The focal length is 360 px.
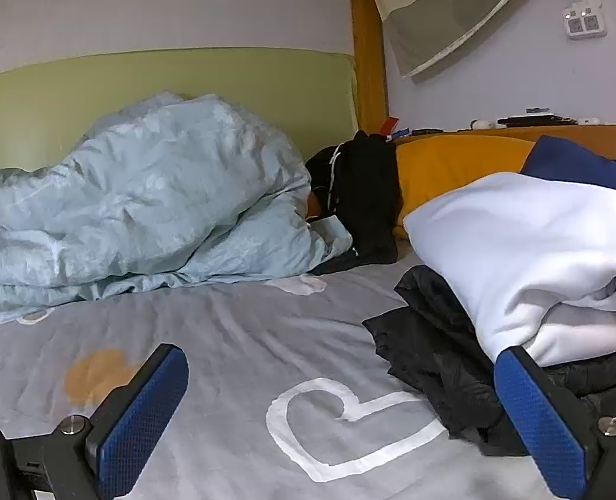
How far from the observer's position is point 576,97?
1.853 feet

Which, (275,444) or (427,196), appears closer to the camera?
(275,444)

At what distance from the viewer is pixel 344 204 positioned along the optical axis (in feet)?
2.54

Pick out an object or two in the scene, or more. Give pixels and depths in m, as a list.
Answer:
- grey sheet [234,497]: 0.175 m
- folded black puffy jacket [435,356]: 0.194 m
- yellow pillow [453,167]: 0.662 m
- crumpled light blue duvet [93,214]: 0.526 m

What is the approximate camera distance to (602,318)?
5.24 inches

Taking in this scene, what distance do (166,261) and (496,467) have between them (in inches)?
20.37

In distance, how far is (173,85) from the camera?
2.808ft

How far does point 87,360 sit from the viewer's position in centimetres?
34.2

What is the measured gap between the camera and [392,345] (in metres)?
0.24

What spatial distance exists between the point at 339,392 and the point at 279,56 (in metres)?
0.99

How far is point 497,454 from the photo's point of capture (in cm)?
17.2

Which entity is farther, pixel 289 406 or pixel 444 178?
pixel 444 178

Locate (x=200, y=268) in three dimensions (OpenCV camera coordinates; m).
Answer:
(-0.176, 0.030, 0.577)

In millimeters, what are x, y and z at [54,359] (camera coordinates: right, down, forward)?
(-303, 129, 340)

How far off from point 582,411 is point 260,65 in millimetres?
1084

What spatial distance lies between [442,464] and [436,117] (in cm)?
96.0

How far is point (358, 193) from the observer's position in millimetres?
788

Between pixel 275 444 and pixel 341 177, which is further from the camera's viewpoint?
pixel 341 177
